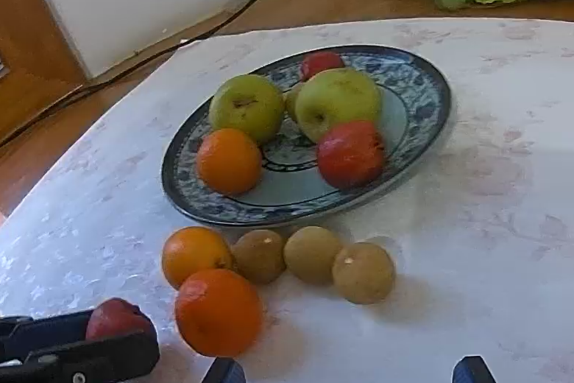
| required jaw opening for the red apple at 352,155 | 3.1 centimeters |
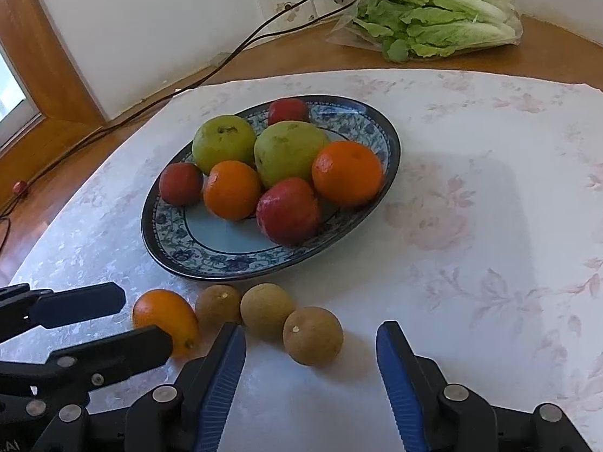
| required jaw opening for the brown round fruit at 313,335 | 2.4 centimeters |
